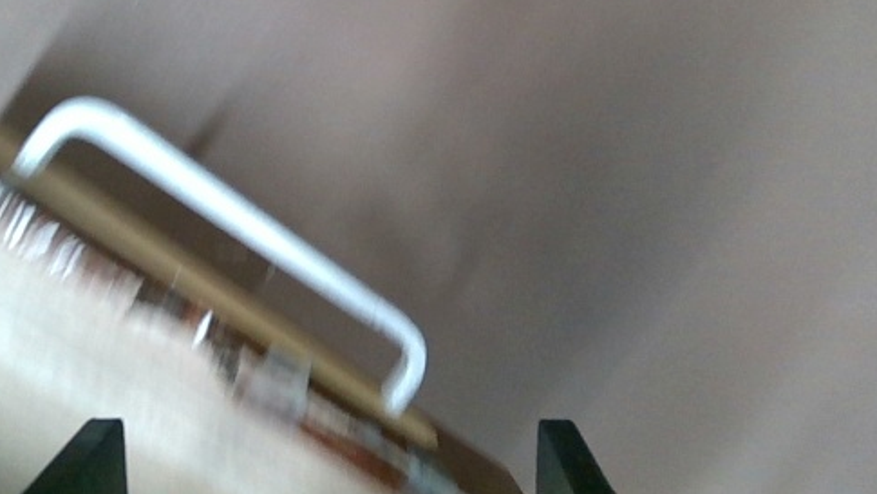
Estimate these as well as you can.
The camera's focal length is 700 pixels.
In the photo, the white handle is found to the left of the gripper.
In the wrist view, the vertical jog that puts the tool tip in line with the white handle is 7.3 centimeters up.
Depth-wise, along the approach, the white handle lies in front of the fingers by 9.3 centimeters.
